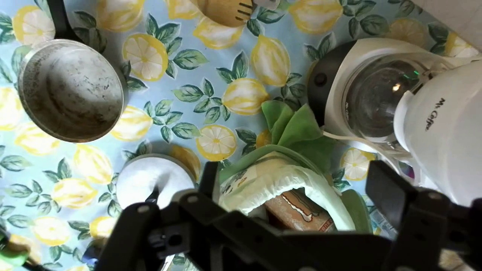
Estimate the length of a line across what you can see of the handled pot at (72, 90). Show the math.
True size: about 14.5 cm
Opposite edges: (24, 109), (96, 51)
Size in pixels = sqrt((96 - 24)^2 + (109 - 51)^2) = 92 px
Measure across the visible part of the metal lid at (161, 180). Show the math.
True size: about 14.8 cm
Opposite edges: (117, 181), (195, 180)
Size in pixels = sqrt((195 - 117)^2 + (181 - 180)^2) = 78 px
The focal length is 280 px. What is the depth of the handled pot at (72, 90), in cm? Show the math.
Distance = focal length * true size / size in pixels = 280 * 14.5 / 92 = 44.1 cm
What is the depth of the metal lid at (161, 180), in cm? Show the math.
Distance = focal length * true size / size in pixels = 280 * 14.8 / 78 = 53.1 cm
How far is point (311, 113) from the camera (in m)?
0.473
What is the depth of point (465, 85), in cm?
22.3
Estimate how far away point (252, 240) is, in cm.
8.4
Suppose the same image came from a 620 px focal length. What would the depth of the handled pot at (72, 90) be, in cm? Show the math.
Distance = focal length * true size / size in pixels = 620 * 14.5 / 92 = 97.7 cm
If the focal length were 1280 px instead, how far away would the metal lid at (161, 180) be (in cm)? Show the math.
Distance = focal length * true size / size in pixels = 1280 * 14.8 / 78 = 242.9 cm
